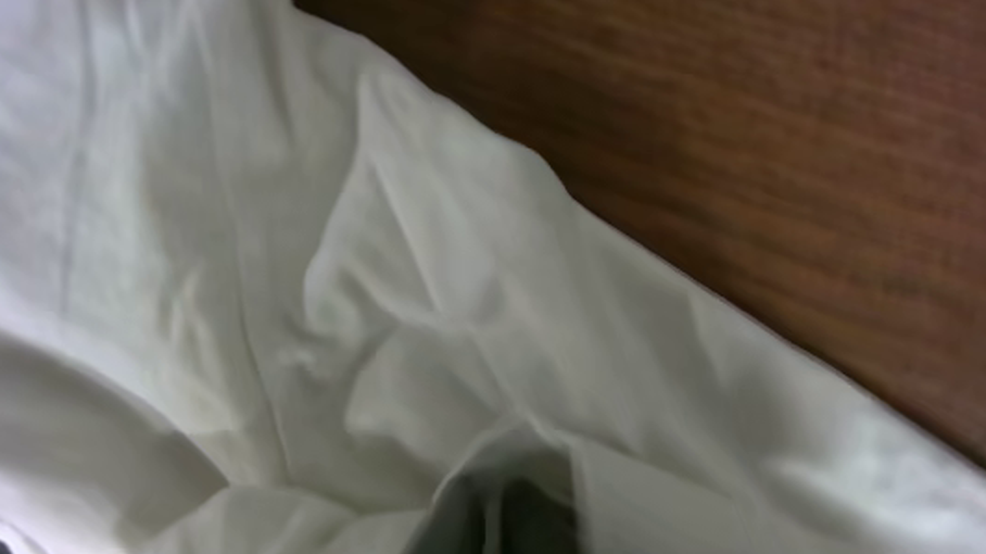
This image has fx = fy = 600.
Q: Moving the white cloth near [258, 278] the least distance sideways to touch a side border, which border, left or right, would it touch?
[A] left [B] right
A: [A] left
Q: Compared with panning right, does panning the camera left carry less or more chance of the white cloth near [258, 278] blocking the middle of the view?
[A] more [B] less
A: [A] more
